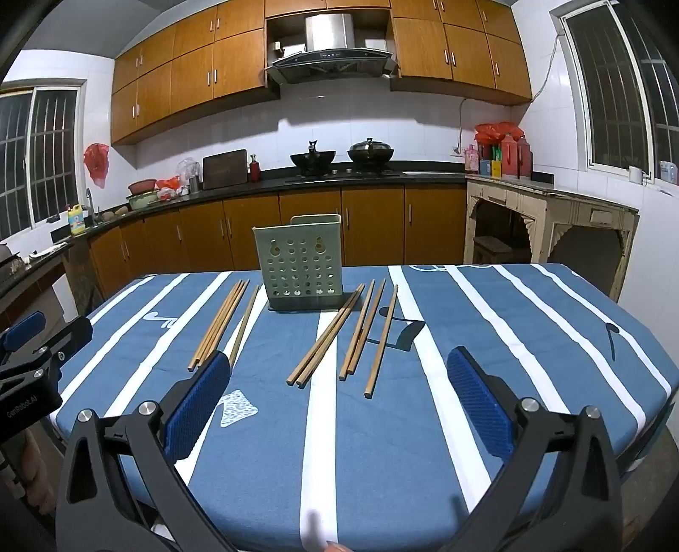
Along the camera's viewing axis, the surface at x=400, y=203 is 1.52 meters out.
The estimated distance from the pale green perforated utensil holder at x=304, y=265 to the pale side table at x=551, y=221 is 0.91 meters.
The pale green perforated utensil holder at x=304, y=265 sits 0.40 meters from the camera.
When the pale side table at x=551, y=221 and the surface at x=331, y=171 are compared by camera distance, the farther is the surface at x=331, y=171.
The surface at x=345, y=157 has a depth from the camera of 1.94 meters.
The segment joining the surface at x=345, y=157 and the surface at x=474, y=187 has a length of 1.06 meters.
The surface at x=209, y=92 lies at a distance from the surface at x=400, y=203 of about 1.61 meters.
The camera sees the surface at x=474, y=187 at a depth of 1.30 meters.
